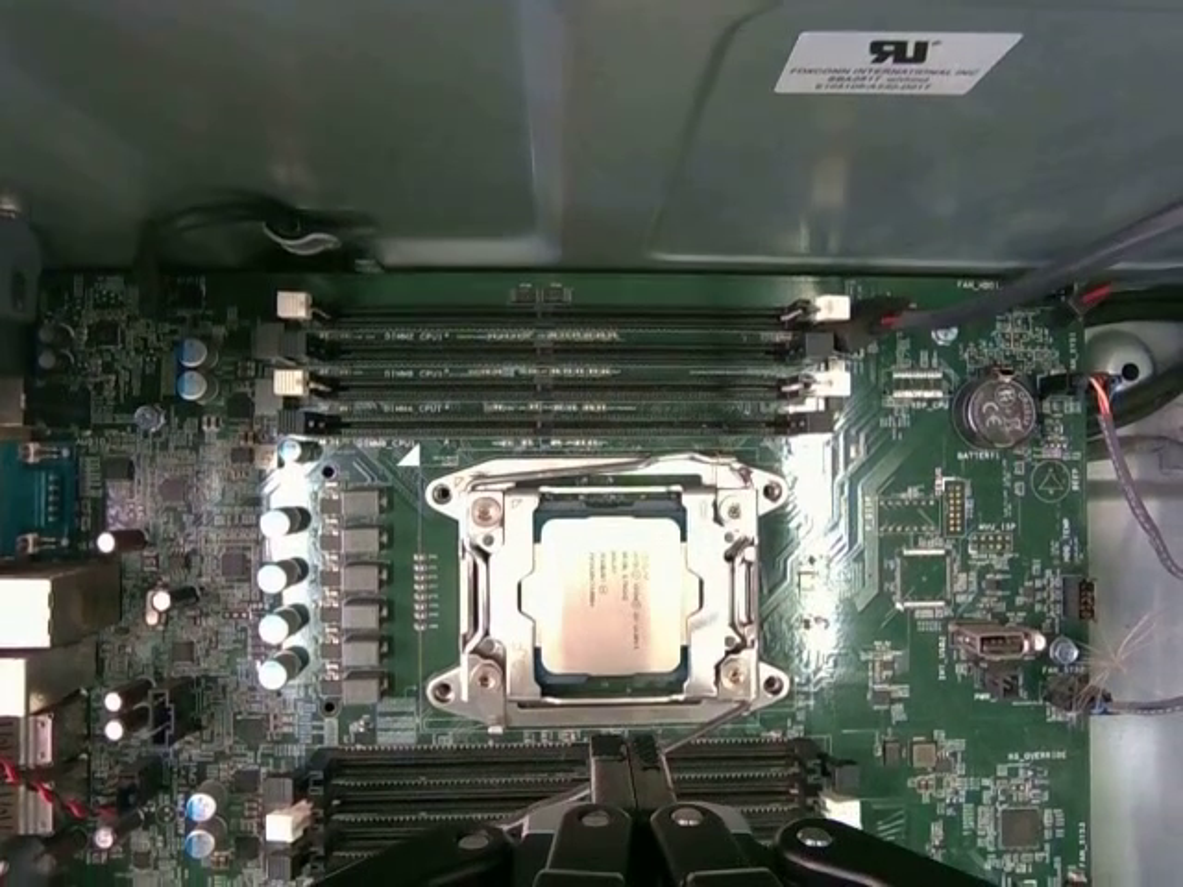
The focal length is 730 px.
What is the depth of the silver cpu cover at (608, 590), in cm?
20.5
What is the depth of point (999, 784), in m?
0.213
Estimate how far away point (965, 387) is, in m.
0.213
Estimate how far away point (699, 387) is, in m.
0.208
